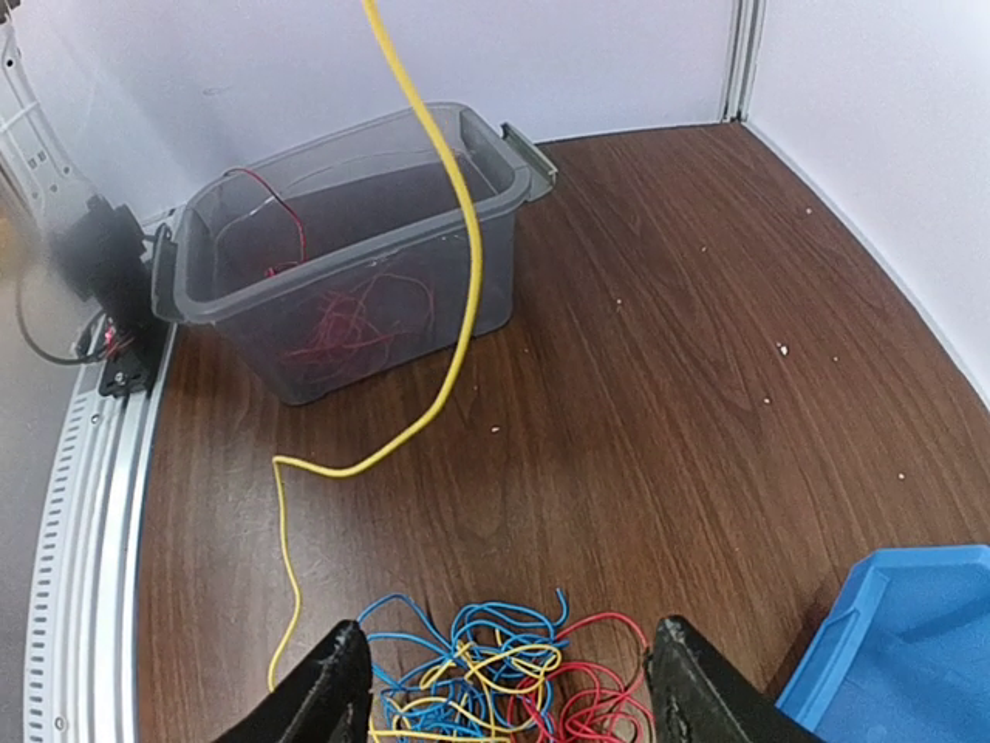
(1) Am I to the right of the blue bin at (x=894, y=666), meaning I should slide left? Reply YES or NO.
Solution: NO.
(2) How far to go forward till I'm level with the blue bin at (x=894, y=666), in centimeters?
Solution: 7.0 centimeters.
